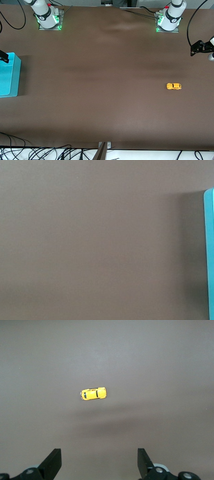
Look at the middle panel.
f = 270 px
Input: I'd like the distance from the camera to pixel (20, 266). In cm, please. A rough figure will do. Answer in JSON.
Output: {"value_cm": 57}
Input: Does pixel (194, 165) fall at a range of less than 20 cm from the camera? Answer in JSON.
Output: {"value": false}
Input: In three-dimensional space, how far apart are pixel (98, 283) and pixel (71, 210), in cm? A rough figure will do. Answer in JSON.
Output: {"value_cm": 16}
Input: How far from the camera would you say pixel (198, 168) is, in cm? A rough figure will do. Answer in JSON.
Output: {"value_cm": 50}
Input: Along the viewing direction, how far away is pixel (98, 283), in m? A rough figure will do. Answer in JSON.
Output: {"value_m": 0.56}
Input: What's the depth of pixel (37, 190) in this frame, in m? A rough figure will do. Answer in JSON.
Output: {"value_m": 0.54}
